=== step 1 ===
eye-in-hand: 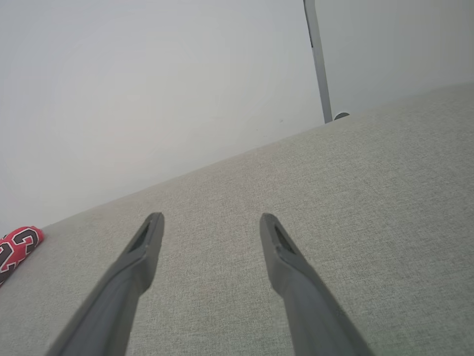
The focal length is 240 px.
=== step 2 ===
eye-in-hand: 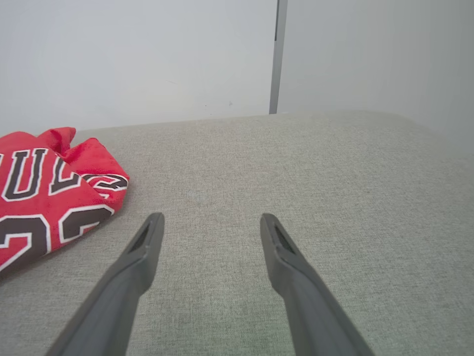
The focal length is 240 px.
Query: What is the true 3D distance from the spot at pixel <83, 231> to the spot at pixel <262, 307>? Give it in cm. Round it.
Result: 15 cm
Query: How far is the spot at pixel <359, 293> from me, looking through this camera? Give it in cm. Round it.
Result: 17 cm
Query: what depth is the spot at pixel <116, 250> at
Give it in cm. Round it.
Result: 19 cm
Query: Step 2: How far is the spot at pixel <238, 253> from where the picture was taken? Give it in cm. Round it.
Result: 19 cm
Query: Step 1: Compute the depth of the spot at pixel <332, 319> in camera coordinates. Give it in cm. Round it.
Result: 6 cm
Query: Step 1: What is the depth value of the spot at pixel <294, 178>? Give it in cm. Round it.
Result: 32 cm
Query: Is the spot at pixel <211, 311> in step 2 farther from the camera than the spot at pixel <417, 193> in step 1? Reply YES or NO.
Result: NO
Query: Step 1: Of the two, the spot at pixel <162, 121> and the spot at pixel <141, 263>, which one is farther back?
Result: the spot at pixel <162, 121>
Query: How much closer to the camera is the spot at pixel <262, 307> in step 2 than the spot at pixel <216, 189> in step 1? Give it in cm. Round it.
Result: 20 cm
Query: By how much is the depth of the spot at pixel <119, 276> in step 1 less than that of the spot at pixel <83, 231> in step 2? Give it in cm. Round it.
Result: 11 cm
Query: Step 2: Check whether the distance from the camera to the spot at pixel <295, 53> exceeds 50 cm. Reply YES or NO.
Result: YES
